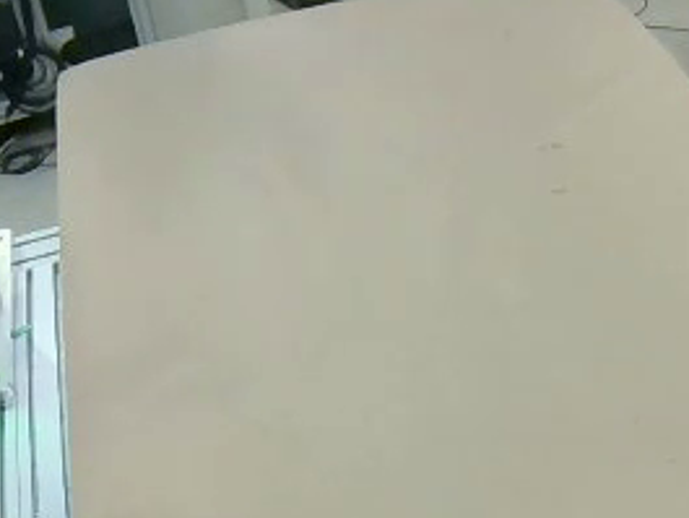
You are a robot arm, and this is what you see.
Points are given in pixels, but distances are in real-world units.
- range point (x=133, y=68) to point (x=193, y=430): 48.6 cm
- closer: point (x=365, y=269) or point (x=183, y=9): point (x=365, y=269)
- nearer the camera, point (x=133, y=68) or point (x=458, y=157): point (x=458, y=157)
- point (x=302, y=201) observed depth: 76.8 cm
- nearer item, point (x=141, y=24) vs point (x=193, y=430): point (x=193, y=430)
